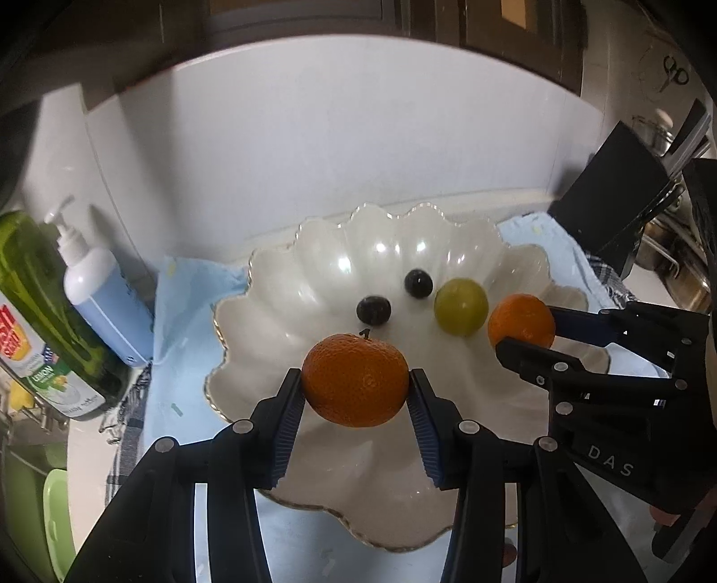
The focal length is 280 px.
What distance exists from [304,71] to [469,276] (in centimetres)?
24.7

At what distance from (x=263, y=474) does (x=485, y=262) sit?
0.847 ft

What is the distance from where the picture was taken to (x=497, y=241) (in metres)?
0.241

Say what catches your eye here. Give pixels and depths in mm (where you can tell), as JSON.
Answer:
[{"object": "black knife block", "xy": [623, 193]}, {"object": "mandarin", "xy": [356, 379], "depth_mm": 101}, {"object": "white scalloped bowl", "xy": [278, 314], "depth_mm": 225}]

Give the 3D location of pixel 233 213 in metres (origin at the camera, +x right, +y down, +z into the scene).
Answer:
(-0.116, -0.088, 0.235)

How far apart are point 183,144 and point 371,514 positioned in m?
0.288

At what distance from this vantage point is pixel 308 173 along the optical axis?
0.779 feet

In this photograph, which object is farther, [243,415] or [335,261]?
[335,261]

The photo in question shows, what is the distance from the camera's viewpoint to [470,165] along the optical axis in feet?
0.953

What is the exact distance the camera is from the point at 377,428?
181 mm

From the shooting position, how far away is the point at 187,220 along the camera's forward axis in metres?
0.218

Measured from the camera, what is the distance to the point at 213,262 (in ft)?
0.805

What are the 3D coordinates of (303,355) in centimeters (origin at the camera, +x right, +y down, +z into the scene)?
(-4.3, 4.1, 22.2)

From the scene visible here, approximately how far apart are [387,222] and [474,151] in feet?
0.506

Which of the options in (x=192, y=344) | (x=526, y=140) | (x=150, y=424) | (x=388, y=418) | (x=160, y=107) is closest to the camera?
(x=388, y=418)

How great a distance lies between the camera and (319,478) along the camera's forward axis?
130 mm

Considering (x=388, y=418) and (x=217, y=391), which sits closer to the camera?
(x=388, y=418)

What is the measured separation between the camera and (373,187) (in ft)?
0.896
